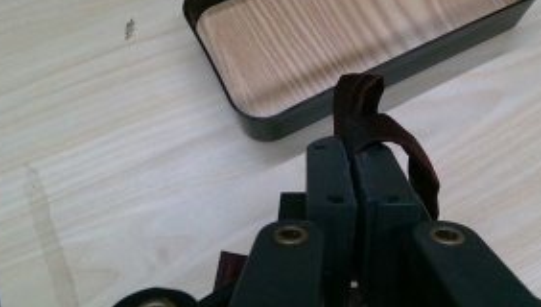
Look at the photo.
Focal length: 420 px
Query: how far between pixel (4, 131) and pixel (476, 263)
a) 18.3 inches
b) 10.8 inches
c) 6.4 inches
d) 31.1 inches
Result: b
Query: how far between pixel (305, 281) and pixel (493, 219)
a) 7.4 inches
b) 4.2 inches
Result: a
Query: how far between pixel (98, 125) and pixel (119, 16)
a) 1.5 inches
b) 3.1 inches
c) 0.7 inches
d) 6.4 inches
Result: b
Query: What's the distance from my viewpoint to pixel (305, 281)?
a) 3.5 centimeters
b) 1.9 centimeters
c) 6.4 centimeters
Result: c
